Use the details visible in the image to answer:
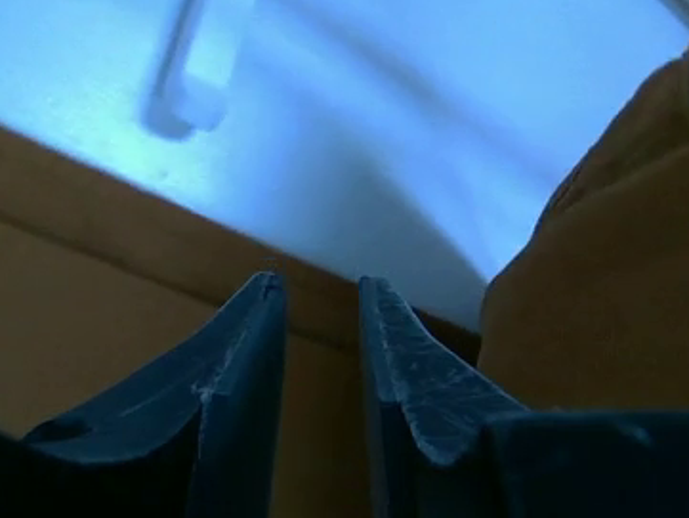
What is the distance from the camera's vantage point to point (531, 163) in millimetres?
570

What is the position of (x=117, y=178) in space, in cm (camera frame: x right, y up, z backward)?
(-11.7, 4.2, -38.5)

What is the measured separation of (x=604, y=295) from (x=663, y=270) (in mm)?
26

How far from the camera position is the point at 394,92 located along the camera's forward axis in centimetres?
49.5

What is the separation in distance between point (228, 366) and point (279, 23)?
15.08 inches

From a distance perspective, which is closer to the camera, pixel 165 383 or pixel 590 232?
pixel 165 383

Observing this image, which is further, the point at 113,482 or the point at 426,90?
the point at 426,90

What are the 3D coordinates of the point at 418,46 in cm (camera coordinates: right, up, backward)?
(5.2, 14.7, -50.8)

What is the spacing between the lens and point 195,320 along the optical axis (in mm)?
404

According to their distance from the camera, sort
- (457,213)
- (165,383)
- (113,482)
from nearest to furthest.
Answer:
(113,482) → (165,383) → (457,213)

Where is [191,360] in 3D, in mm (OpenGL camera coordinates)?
(-20, -13, -99)

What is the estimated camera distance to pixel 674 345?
0.280 metres

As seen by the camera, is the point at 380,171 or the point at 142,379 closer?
the point at 142,379

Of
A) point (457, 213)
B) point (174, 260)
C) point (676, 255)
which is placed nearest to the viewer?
point (676, 255)

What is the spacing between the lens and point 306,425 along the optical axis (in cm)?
43.9

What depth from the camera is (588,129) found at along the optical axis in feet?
2.005

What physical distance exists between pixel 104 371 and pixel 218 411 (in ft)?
1.025

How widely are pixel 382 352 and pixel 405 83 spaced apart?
0.422 meters

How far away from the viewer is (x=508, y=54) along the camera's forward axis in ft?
1.832

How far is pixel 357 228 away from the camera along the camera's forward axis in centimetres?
47.4

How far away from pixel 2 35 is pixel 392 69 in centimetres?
24.2

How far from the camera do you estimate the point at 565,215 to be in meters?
0.339

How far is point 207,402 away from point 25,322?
30.5 centimetres
